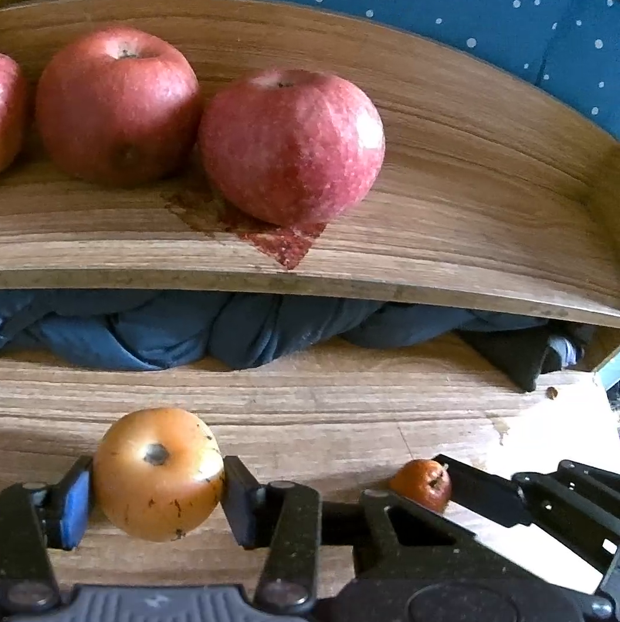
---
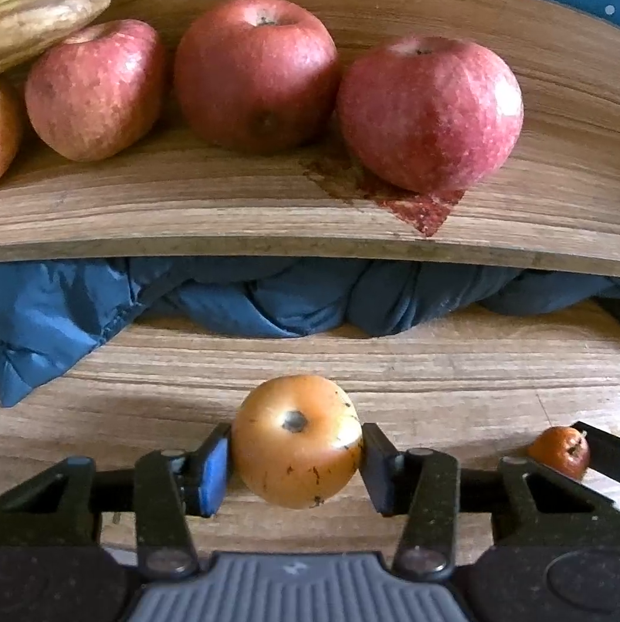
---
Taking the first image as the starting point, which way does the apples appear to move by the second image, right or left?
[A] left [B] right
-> [B]
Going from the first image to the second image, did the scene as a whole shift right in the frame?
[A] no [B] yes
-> [B]
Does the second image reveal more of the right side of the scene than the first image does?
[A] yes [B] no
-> [B]
